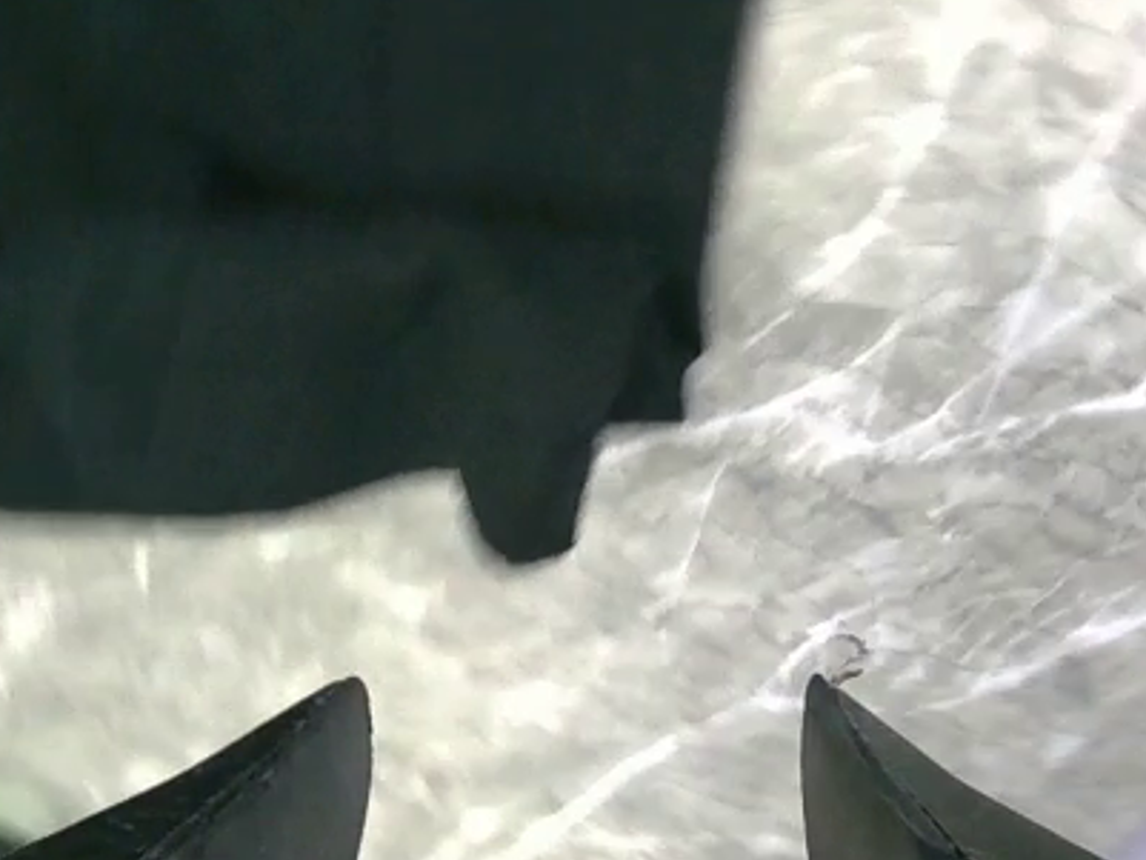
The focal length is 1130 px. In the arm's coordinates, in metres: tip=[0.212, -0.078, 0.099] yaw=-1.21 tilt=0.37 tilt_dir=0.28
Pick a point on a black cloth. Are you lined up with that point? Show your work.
Black cloth: at (104, 201)
Where the gripper would land: (585, 459)
Offset right in the image: about -0.085 m
Offset up in the image: about 0.050 m
Image right, in the arm's axes = (cos(yaw), sin(yaw)) = (cos(-1.21), sin(-1.21)) = (0.353, -0.936)
Image up, in the arm's axes = (-sin(yaw), cos(yaw)) = (0.936, 0.353)
Move = offset right * image right + offset up * image up = -0.085 * (0.353, -0.936) + 0.050 * (0.936, 0.353) = (0.017, 0.097) m
Target = tip + move = (0.212, -0.078) + (0.017, 0.097) = (0.229, 0.019) m
Distance to move = sqrt(0.017^2 + 0.097^2) = 0.098 m
Lined up (within 0.02 m)? 0.098 >= 0.02, so no
